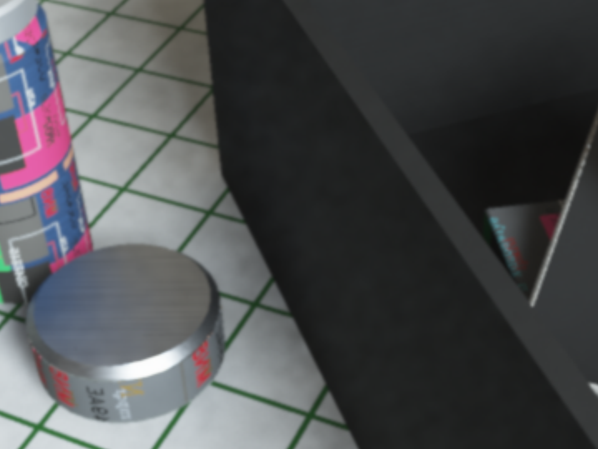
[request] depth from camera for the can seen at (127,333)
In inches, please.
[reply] Close to 19 inches.
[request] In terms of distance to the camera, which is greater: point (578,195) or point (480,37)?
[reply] Probably point (480,37).
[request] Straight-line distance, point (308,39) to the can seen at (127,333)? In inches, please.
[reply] I get 6 inches.
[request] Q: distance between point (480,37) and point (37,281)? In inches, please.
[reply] Looks like 10 inches.
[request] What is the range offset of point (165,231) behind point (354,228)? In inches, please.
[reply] 7 inches.
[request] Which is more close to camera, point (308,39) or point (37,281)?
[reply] Pretty sure it's point (308,39).
